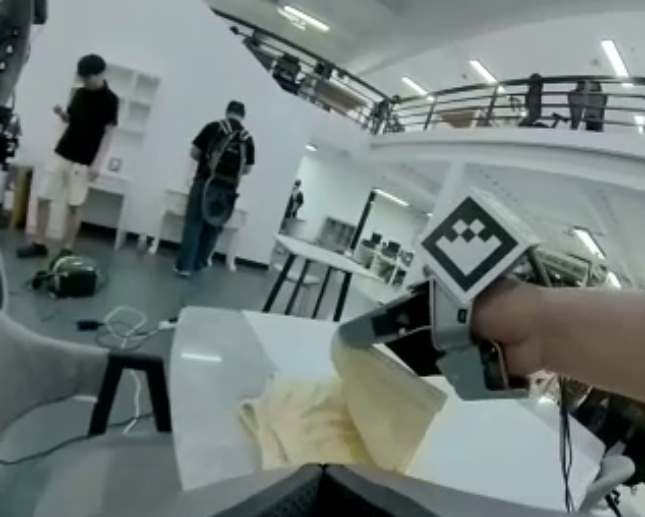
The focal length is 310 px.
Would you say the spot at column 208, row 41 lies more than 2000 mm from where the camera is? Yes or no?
yes
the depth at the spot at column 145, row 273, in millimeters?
Estimated at 2629 mm.
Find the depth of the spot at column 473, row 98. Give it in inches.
169.6 in from the camera.
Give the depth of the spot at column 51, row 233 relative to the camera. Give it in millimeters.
Estimated at 2359 mm.
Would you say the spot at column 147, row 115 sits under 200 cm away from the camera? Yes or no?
no
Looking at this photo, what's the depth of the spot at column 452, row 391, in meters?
Around 0.675 m.
